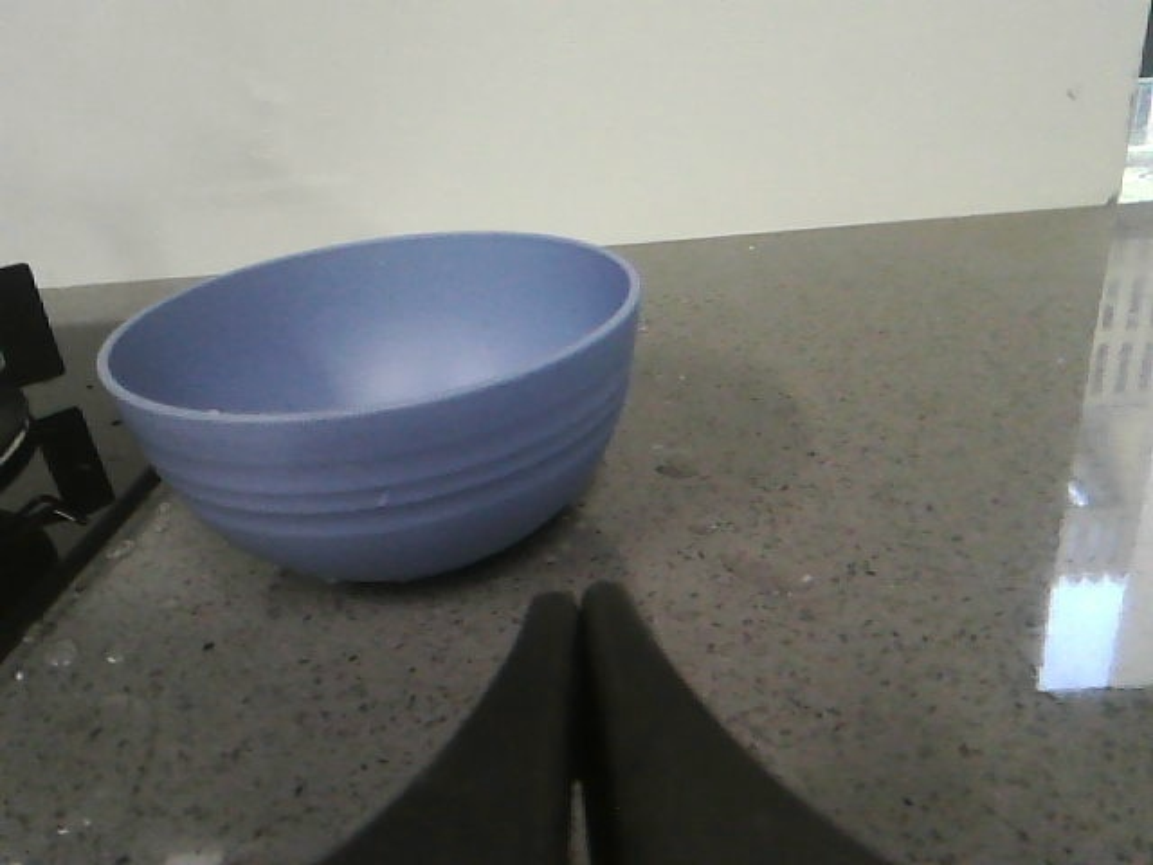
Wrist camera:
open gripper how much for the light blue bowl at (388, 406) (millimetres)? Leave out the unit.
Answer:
120
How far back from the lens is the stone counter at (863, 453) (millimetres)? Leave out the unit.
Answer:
296
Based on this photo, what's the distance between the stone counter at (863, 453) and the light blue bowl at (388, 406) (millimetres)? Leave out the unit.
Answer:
174
